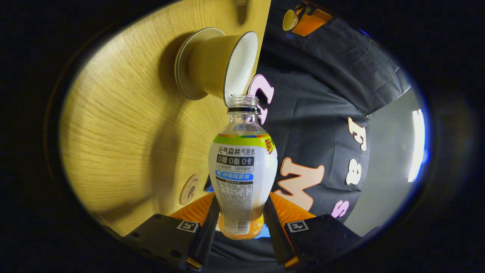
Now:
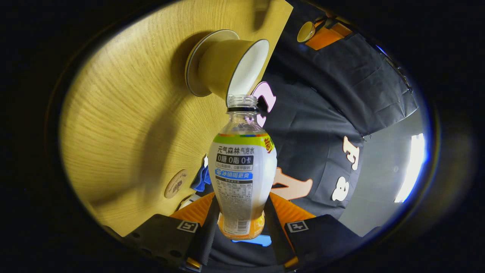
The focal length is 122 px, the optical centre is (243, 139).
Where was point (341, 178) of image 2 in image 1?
[352, 160]
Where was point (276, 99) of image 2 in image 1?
[273, 89]
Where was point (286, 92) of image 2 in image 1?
[283, 82]
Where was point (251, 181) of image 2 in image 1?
moved
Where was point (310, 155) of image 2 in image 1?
[317, 141]
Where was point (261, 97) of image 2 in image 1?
[259, 90]
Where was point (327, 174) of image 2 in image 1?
[338, 158]
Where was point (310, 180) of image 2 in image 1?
[321, 166]
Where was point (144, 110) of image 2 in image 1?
[142, 123]
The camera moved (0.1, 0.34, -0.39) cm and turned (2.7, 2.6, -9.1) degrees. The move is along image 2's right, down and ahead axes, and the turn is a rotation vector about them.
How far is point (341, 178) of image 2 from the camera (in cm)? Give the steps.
Same point in image 1: (352, 160)
Lens distortion: too large to triangulate
Depth ≈ 72.4 cm
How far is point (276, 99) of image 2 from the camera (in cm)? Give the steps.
Same point in image 1: (273, 89)
Lens distortion: too large to triangulate
Depth ≈ 76.9 cm
